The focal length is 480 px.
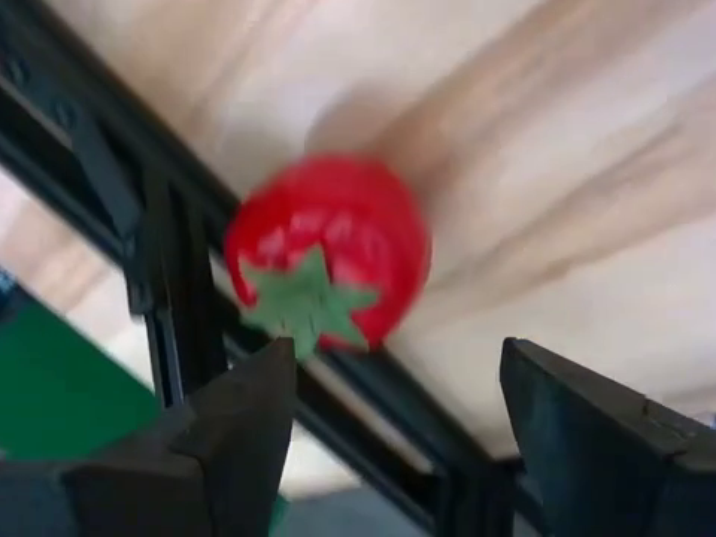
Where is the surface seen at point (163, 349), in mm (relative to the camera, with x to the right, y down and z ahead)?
(-70, 29, 172)

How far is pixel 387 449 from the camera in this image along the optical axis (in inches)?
11.48

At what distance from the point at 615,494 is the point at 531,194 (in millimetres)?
128

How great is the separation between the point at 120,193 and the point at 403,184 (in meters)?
0.109

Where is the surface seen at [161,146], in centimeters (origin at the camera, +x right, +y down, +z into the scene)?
(-8.0, -4.9, 19.6)

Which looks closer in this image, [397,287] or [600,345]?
[397,287]

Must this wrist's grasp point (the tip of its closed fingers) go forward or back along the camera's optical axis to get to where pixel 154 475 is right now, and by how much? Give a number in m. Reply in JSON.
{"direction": "back", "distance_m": 0.062}

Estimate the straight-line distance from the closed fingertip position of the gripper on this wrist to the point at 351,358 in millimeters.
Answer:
132

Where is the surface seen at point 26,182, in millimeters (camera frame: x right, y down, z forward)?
(-151, -39, 218)

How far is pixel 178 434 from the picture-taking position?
63mm

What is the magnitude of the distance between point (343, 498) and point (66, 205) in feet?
0.895

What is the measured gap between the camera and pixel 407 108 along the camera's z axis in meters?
0.171

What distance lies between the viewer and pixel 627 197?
0.168 meters

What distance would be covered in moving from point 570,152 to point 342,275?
89mm

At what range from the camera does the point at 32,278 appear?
30.8 cm

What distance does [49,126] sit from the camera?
21.1 centimetres

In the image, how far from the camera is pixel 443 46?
15.5 centimetres

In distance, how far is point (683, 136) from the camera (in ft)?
0.495

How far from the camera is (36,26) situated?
17.9cm

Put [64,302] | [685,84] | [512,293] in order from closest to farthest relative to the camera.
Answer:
1. [685,84]
2. [512,293]
3. [64,302]

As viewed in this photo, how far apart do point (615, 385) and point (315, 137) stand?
0.466 ft

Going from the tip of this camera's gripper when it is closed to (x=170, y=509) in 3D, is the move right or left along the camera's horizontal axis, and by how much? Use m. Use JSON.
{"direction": "left", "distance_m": 0.030}

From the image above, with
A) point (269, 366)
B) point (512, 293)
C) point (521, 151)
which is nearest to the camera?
point (269, 366)

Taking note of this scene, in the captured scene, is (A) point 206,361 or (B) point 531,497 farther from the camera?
(B) point 531,497

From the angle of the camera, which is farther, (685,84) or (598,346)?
(598,346)

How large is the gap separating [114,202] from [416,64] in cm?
12.3

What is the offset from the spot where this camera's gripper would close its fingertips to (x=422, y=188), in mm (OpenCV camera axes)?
(15, -51, 79)
